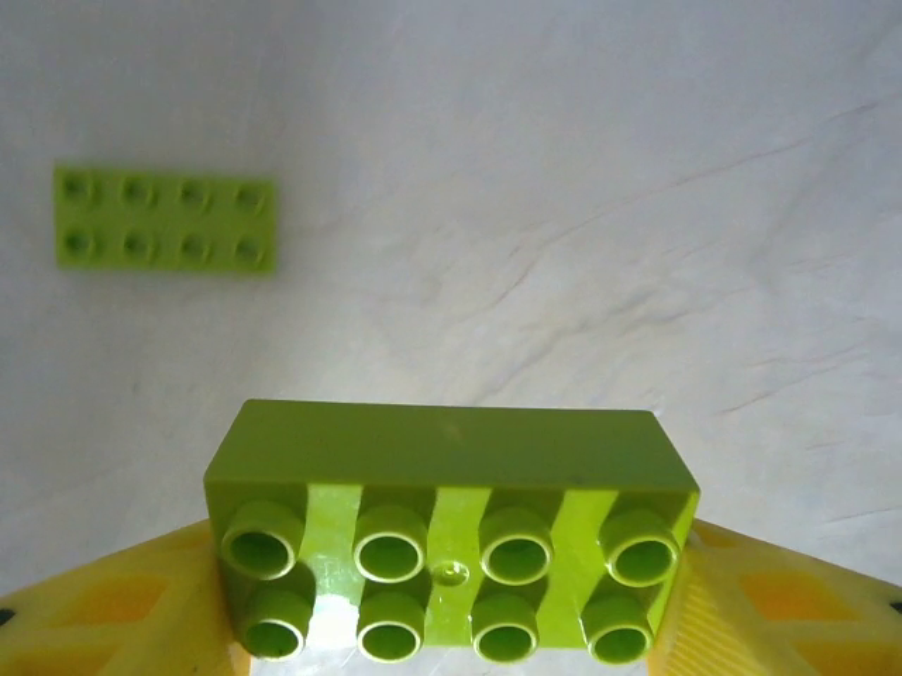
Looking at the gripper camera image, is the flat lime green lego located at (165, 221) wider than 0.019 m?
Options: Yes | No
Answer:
Yes
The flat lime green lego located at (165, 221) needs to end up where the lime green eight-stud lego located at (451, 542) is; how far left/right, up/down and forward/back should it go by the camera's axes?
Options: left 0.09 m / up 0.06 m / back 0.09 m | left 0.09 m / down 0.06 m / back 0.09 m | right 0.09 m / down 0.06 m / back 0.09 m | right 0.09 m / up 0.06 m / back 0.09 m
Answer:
right 0.09 m / down 0.06 m / back 0.09 m
